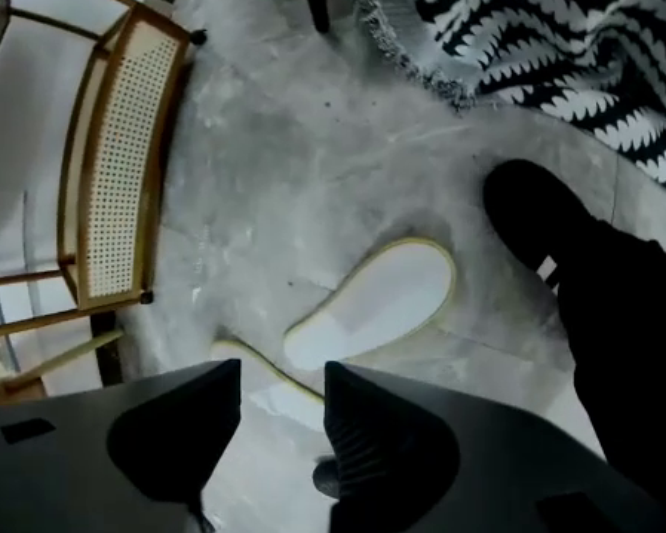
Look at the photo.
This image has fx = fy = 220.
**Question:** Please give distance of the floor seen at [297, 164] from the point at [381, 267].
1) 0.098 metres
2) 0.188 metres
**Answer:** 2

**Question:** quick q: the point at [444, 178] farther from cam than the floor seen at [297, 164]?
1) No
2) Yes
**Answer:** 1

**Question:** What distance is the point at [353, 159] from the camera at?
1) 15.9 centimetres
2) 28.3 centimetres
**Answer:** 2

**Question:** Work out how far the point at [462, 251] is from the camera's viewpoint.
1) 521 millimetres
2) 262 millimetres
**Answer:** 2

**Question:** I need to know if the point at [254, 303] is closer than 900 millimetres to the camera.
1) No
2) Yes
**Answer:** 2

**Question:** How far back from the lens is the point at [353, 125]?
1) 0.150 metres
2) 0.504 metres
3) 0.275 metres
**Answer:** 3

